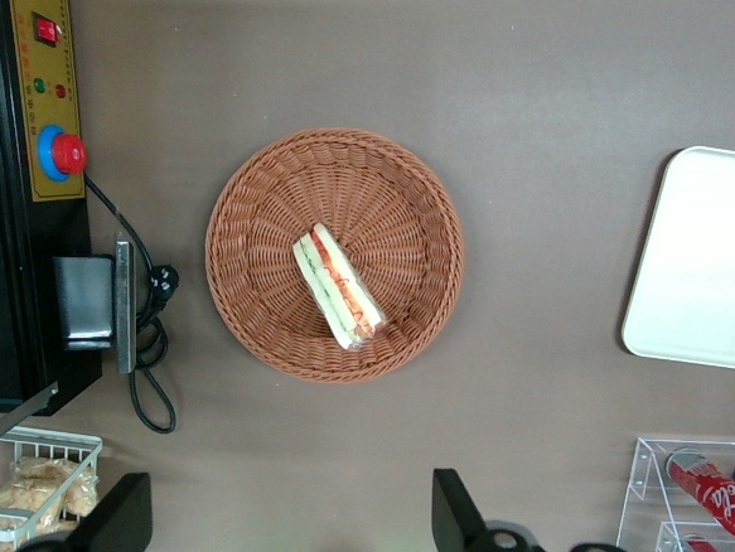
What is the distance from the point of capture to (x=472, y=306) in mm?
622

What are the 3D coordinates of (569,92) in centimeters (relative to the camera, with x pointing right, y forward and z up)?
(23.4, 57.3, 21.3)

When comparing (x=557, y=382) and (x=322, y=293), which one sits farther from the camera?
(x=557, y=382)

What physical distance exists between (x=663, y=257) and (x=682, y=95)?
19.1 centimetres

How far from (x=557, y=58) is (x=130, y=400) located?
679 millimetres

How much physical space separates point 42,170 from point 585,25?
0.609m

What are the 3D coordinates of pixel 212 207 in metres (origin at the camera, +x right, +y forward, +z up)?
(-0.188, 0.592, 0.083)

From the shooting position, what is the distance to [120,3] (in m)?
0.546

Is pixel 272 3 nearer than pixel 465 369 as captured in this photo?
Yes

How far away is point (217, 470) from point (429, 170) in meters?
0.487

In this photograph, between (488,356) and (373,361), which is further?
(488,356)

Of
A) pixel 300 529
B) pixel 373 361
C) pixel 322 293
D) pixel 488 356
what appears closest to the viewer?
pixel 322 293

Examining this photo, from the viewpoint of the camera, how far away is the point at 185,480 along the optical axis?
0.664m

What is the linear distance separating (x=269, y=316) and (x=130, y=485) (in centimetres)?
47.5

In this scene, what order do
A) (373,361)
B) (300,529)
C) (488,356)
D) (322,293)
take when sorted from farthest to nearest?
(300,529), (488,356), (373,361), (322,293)

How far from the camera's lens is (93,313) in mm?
540

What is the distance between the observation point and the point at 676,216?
23.63 inches

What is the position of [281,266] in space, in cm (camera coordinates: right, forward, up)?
(-10.4, 59.1, 1.1)

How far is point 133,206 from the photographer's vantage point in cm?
58.9

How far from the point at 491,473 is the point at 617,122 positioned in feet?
1.567

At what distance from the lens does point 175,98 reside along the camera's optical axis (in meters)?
0.567

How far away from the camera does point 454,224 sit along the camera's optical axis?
0.546 meters

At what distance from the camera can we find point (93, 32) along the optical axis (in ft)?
1.808
